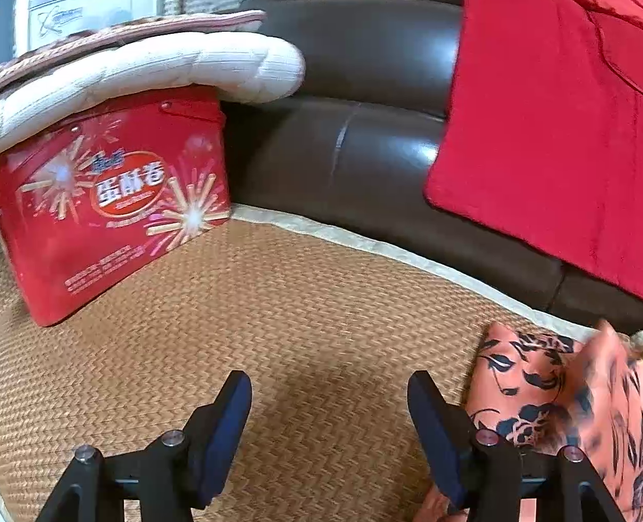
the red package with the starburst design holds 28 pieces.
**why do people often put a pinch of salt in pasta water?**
it seasons the pasta as it cooks so it tastes less bland.

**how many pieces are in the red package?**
28 pieces

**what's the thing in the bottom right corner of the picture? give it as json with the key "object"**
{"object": "pink fabric with a dark leaf pattern"}

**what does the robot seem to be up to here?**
probably handling or tidying fabric

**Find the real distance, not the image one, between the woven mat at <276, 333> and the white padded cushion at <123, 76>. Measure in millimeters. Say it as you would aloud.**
Two hundred ninety-three millimetres.

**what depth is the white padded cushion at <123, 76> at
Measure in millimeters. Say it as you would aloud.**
Two hundred twenty-two millimetres.

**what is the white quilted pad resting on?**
it's resting on top of the red package with the starburst pictures.

